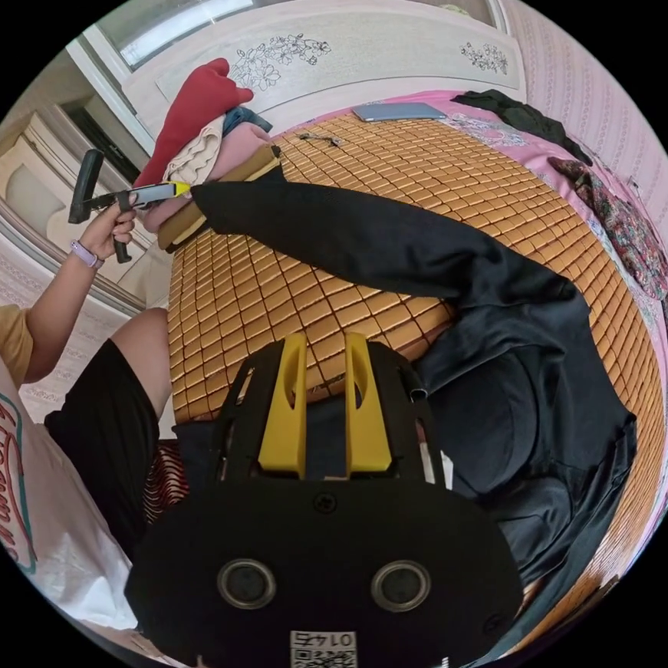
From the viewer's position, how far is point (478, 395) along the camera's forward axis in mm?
166

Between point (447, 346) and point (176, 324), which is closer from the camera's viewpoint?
point (447, 346)

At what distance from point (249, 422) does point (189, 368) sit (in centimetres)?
24.4

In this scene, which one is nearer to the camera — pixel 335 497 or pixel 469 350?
pixel 335 497

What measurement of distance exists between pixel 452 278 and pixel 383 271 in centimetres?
7.6

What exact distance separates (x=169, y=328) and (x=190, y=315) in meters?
0.05

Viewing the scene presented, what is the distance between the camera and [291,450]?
61 millimetres

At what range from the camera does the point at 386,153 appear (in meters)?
0.33

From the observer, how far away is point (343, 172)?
33.1cm

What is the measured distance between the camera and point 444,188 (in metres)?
0.27

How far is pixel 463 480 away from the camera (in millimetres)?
146

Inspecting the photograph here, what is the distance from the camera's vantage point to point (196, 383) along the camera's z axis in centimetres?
23.8

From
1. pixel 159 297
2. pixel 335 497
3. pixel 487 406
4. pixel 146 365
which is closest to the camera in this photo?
pixel 335 497

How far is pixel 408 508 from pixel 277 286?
256 millimetres

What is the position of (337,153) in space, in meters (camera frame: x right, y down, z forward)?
(0.010, -0.382, 0.364)

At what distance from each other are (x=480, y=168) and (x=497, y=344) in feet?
1.17

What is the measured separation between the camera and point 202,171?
263 millimetres

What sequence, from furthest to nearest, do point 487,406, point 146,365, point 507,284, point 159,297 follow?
point 159,297 > point 146,365 > point 507,284 > point 487,406

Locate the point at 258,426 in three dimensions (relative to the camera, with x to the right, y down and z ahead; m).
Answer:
(-0.026, 0.031, 0.067)

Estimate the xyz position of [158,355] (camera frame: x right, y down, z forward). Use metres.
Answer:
(-0.285, 0.035, 0.278)

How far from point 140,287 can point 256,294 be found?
63.42 inches

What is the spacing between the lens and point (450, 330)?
0.19m
